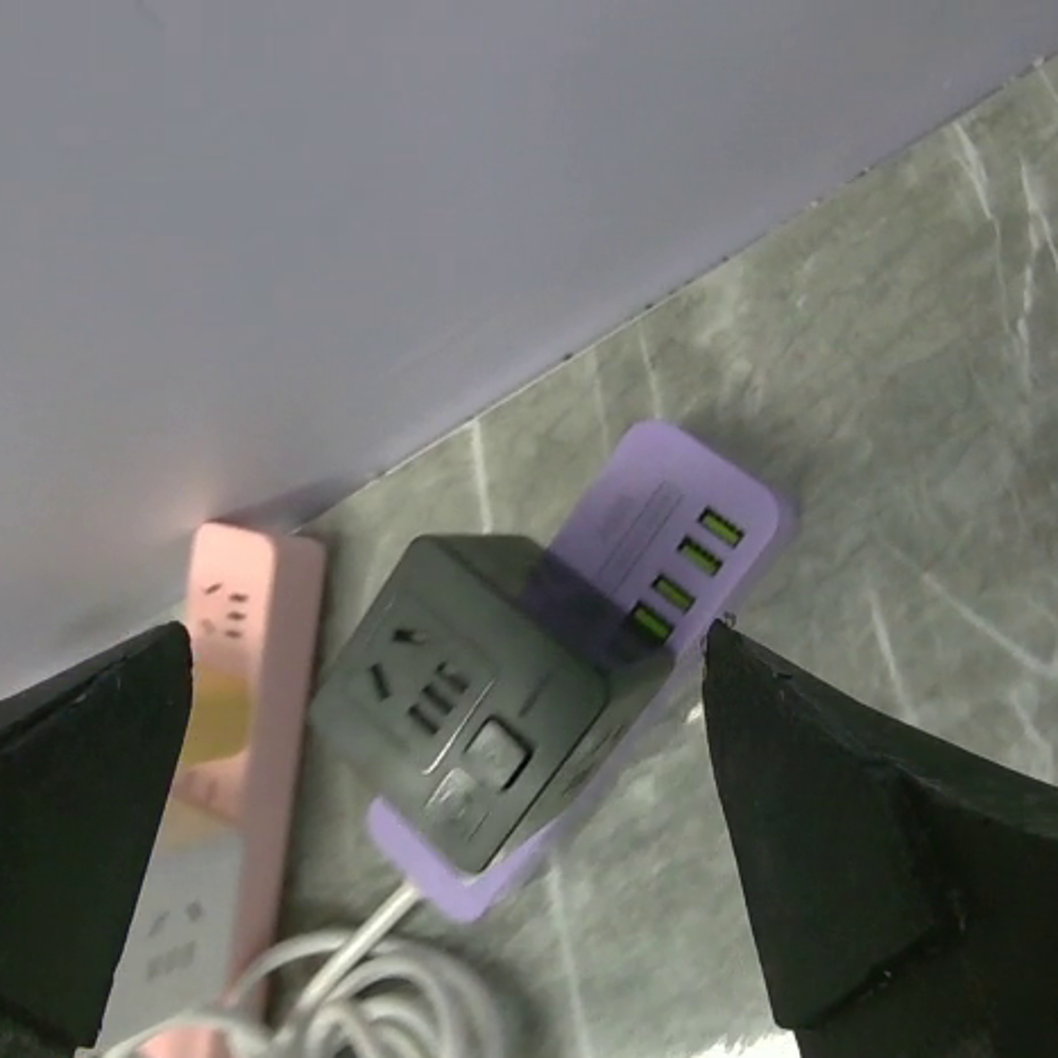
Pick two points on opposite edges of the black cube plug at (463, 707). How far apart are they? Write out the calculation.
Physical size ≈ 7.6 cm
Endpoints: (390, 803), (570, 570)
Size in pixels = √((570 - 390)² + (803 - 570)²) = 294 px
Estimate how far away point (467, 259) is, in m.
0.219
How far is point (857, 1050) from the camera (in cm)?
8.7
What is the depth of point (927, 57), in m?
0.213
